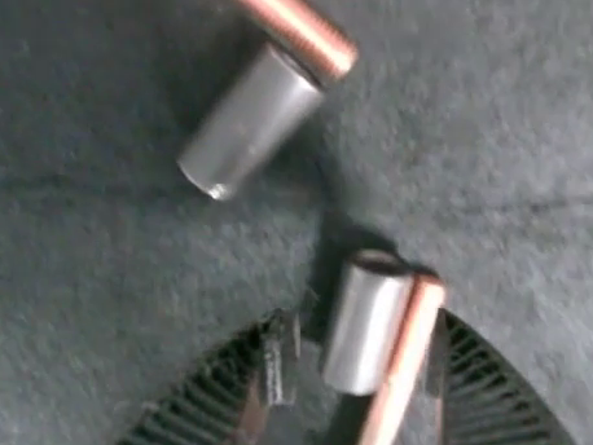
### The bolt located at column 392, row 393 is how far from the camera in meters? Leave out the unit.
0.161

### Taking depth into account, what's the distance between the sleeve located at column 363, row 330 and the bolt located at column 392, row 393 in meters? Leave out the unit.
0.023

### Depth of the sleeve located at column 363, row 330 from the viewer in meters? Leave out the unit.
0.152

